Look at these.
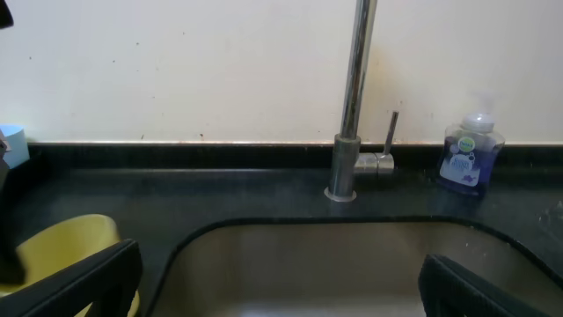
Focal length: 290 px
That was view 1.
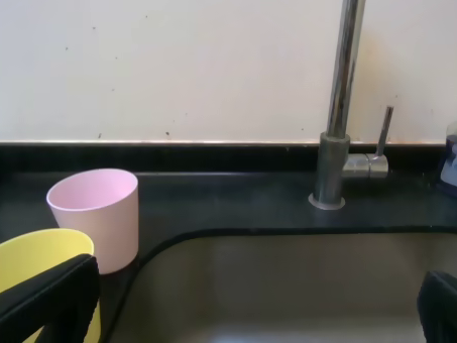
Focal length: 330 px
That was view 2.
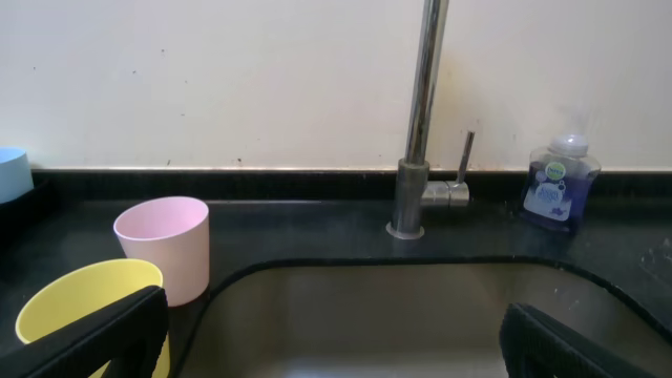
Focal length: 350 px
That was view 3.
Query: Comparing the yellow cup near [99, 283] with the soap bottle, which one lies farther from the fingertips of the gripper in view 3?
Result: the soap bottle
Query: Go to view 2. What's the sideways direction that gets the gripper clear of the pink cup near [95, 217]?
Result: right
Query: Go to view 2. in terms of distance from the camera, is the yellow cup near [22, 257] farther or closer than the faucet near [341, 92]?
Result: closer
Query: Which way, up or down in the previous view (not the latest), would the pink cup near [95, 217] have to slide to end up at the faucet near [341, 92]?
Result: up
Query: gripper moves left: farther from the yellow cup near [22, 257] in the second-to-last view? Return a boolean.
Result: false
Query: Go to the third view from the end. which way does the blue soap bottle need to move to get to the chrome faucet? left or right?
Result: left
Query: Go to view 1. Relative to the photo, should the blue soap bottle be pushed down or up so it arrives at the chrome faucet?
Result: up
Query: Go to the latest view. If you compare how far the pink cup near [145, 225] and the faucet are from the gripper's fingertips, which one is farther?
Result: the faucet
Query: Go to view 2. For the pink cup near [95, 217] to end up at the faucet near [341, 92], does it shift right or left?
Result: right
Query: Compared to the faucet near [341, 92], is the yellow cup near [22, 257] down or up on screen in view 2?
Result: down
